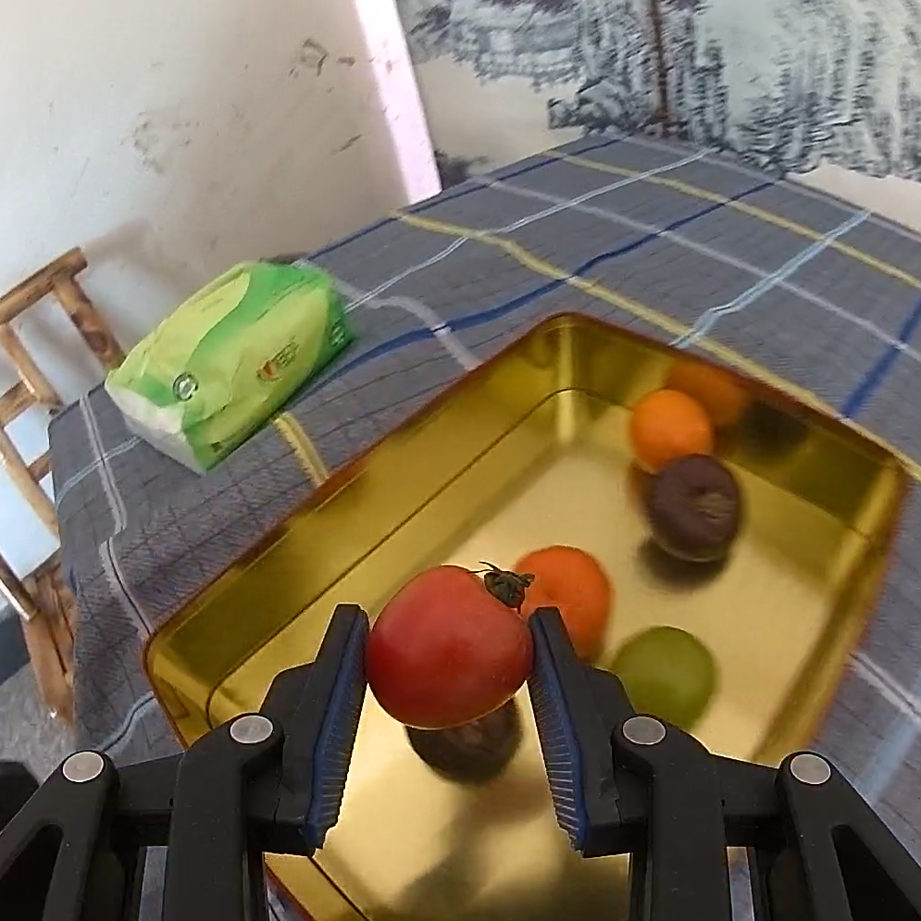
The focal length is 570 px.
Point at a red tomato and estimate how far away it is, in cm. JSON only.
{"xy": [449, 653], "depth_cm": 10.2}
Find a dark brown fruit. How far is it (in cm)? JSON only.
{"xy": [696, 507], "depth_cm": 19.7}
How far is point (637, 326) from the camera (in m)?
0.321
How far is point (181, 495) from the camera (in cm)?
25.5
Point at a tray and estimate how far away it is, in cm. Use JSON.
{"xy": [459, 896], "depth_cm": 14.5}
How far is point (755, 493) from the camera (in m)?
0.223
